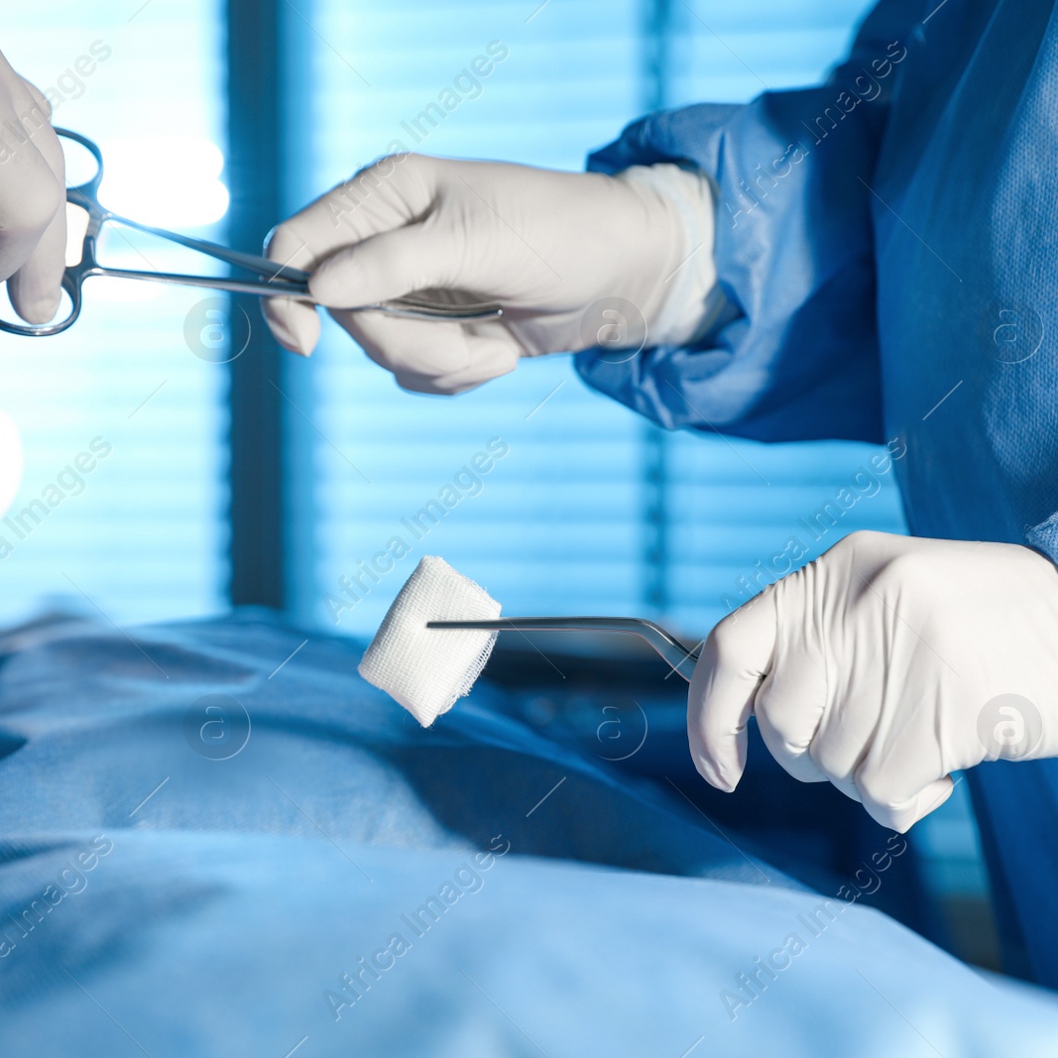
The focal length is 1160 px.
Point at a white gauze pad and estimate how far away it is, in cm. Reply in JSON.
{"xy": [431, 649], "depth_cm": 33.5}
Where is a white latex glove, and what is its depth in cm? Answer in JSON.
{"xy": [505, 259], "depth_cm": 42.4}
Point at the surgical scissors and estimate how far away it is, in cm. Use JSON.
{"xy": [246, 262], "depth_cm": 39.0}
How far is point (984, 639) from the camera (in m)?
0.284
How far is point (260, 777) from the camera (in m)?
0.366
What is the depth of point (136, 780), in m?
0.364
